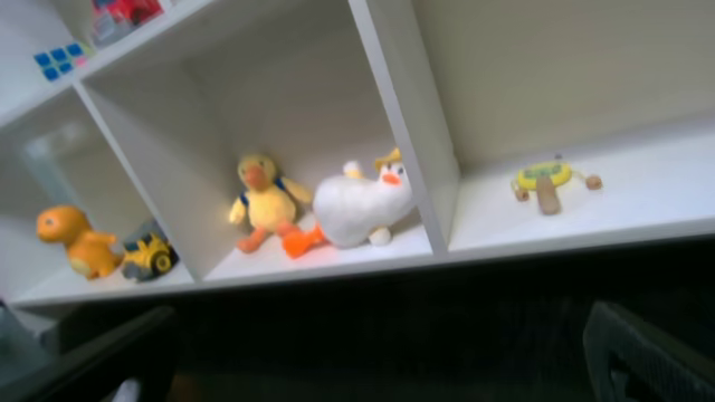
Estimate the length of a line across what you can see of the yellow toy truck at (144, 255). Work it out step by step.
True span ≈ 7.1 cm
Opposite edges: (131, 235), (158, 276)
Apparent span = √((158 - 131)² + (276 - 235)²) = 49 px
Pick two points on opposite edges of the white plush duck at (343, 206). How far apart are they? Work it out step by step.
True span ≈ 7.4 cm
Opposite edges: (335, 176), (355, 245)
Apparent span = √((355 - 335)² + (245 - 176)²) = 72 px
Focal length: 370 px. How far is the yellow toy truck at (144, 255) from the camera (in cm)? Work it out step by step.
Distance from the camera = focal length · true span / apparent span = 370 · 7.1 / 49 = 53.6 cm
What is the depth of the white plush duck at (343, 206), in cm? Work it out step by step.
Distance from the camera = focal length · true span / apparent span = 370 · 7.4 / 72 = 38.0 cm
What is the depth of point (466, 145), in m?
0.468
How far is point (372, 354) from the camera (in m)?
0.366
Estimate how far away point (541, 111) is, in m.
0.424
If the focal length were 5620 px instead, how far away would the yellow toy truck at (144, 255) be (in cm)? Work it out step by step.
Distance from the camera = focal length · true span / apparent span = 5620 · 7.1 / 49 = 814.3 cm
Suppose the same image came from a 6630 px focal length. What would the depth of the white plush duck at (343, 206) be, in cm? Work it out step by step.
Distance from the camera = focal length · true span / apparent span = 6630 · 7.4 / 72 = 681.4 cm
